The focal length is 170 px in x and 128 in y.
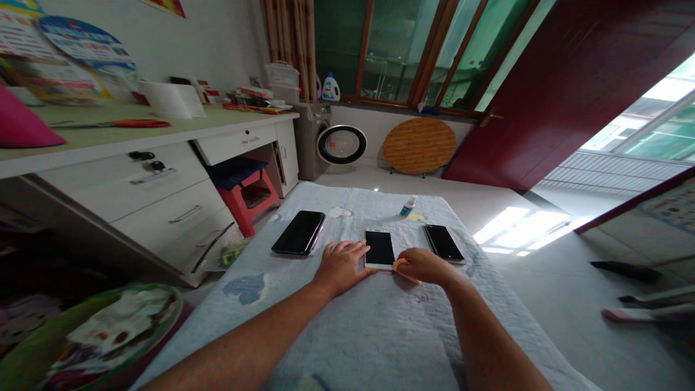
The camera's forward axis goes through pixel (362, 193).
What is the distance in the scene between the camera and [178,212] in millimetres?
557

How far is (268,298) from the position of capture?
11.82 inches

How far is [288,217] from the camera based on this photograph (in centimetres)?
49.2

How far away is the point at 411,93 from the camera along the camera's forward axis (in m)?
1.738

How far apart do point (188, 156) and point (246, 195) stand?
92.1 centimetres

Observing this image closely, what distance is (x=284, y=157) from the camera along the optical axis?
1152 millimetres

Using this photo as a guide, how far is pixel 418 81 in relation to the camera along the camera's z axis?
1670 mm

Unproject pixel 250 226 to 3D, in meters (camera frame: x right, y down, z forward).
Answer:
(-0.633, 0.251, 0.954)

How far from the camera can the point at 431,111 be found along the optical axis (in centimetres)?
178.3

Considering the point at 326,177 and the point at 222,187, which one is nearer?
the point at 222,187

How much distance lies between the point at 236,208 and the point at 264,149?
45.5 centimetres

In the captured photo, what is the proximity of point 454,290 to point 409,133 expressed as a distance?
192.7 centimetres

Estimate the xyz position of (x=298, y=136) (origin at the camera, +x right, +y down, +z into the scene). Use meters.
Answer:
(-0.511, -0.605, 1.368)

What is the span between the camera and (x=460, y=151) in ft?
6.480

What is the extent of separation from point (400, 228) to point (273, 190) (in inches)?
36.31

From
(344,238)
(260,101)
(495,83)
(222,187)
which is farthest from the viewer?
(495,83)

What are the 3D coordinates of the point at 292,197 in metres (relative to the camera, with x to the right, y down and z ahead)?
(-0.244, 0.023, 0.594)

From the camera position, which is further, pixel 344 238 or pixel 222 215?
pixel 222 215

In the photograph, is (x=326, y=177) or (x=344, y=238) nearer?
(x=344, y=238)

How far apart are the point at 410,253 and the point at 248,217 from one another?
94.2cm

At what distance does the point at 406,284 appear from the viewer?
353 millimetres

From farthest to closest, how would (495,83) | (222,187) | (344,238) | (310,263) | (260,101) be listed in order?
1. (495,83)
2. (260,101)
3. (222,187)
4. (344,238)
5. (310,263)

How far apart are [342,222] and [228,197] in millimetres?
644
